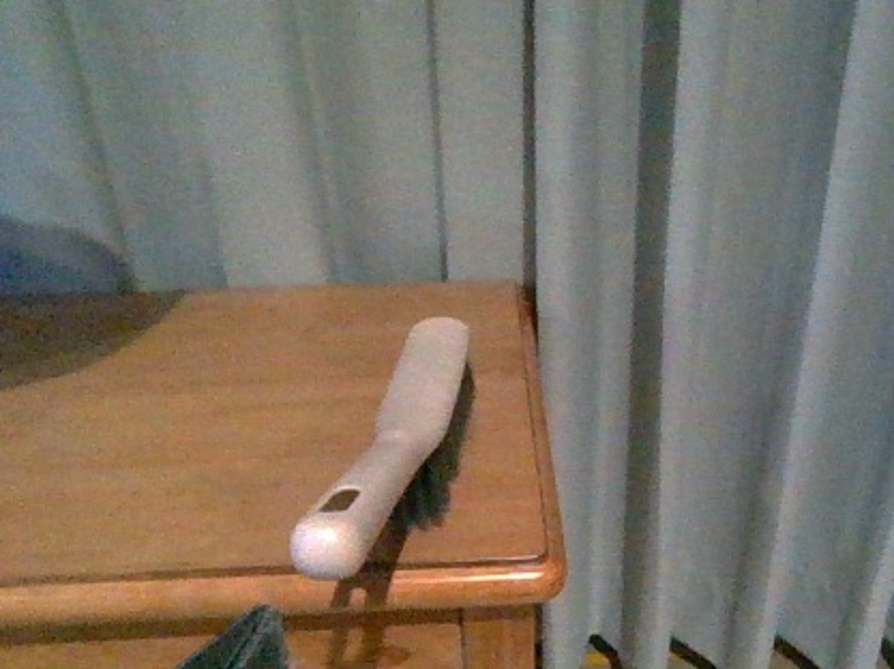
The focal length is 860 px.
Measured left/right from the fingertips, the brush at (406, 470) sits 0.072 metres left.
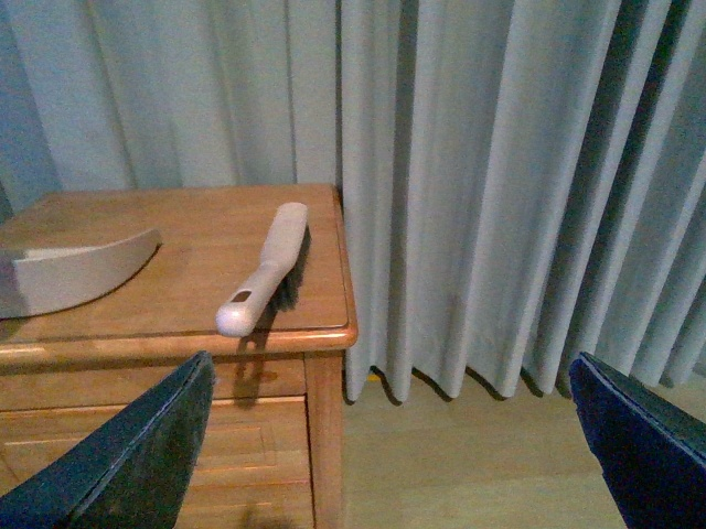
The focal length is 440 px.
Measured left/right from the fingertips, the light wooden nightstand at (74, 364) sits 0.284 metres left.
